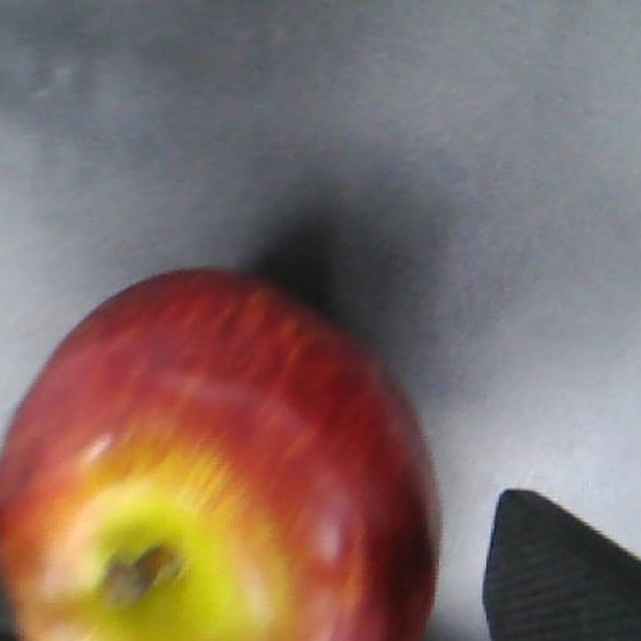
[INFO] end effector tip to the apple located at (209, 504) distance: 1.9 centimetres
